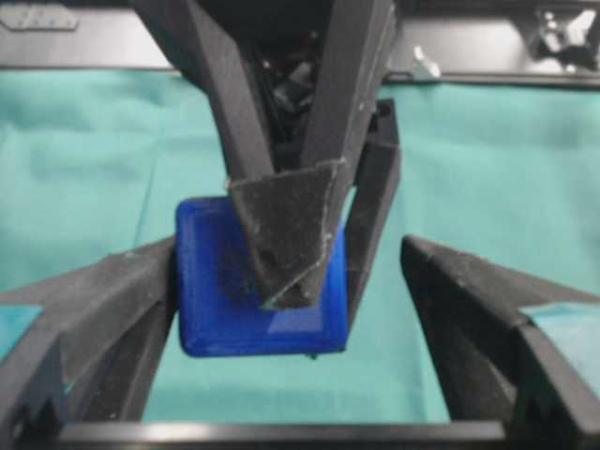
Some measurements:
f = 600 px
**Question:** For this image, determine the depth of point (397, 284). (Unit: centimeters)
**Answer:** Approx. 48.8 centimeters

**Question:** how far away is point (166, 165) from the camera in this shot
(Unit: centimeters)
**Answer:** Approx. 56.9 centimeters

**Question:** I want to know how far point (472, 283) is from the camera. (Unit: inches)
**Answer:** Approx. 4.7 inches

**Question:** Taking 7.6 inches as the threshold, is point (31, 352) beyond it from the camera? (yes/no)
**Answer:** No

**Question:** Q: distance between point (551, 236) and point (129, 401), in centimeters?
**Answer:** Approx. 47.6 centimeters

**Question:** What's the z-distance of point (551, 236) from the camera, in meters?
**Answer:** Approx. 0.521 meters

